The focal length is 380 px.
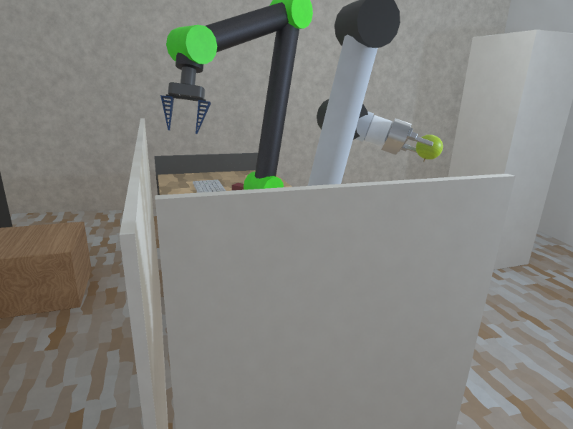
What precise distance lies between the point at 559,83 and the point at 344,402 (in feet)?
8.065

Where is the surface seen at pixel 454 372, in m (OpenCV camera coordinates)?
(0.387, 0.365, 0.875)

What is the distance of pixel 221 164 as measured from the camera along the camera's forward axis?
7.118 feet

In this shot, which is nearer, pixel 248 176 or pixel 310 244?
pixel 310 244

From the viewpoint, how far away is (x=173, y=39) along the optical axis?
1145 millimetres

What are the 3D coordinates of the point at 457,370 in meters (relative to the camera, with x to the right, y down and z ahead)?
(0.393, 0.359, 0.875)

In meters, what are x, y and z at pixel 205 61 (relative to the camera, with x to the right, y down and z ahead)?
(-0.245, -0.467, 1.157)

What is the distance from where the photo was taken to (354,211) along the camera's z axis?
64.1 cm

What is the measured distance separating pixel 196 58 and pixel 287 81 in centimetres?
36.6

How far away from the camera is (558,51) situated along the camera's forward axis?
2.220 metres

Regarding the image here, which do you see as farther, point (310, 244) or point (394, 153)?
point (394, 153)

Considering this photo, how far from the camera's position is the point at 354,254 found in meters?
0.671

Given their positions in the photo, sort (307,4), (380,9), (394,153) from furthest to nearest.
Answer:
1. (307,4)
2. (394,153)
3. (380,9)

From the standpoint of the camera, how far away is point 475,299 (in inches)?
32.11

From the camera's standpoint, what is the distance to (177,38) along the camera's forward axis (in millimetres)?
1131

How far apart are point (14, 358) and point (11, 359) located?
0.013m

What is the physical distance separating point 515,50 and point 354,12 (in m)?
2.044

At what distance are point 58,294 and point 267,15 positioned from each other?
1761 millimetres

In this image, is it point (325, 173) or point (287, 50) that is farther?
point (287, 50)

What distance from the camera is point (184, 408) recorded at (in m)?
0.660

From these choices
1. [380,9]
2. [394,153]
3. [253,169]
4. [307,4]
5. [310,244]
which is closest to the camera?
[310,244]

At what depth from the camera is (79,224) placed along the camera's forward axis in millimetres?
2338

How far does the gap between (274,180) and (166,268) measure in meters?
0.907
